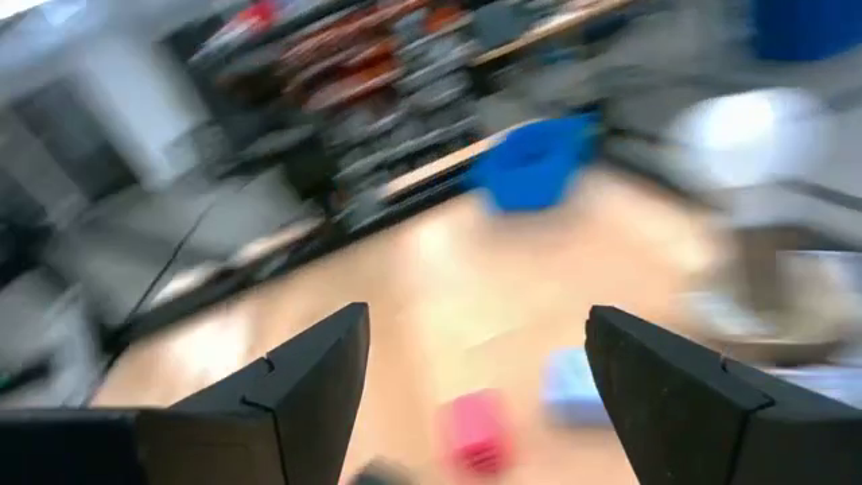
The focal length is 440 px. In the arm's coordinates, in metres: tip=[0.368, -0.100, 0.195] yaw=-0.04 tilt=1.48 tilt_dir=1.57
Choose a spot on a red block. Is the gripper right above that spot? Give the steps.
Red block: pixel (477, 431)
Spot straight below the gripper: below the image
Gap right in the image: about -0.039 m
Gap up in the image: about 0.100 m
Image right, in the arm's axes = (cos(yaw), sin(yaw)) = (cos(-0.04), sin(-0.04)) = (0.999, -0.040)
Image up, in the arm's axes = (-sin(yaw), cos(yaw)) = (0.040, 0.999)
Move = gap right * image right + gap up * image up = -0.039 * (0.999, -0.040) + 0.100 * (0.040, 0.999) = (-0.035, 0.101) m
Goal = tip + move = (0.368, -0.100) + (-0.035, 0.101) = (0.333, 0.001) m
Length of the move = sqrt((-0.035)^2 + 0.101^2) = 0.107 m
Lined up (within 0.02 m)? 0.107 >= 0.02, so no
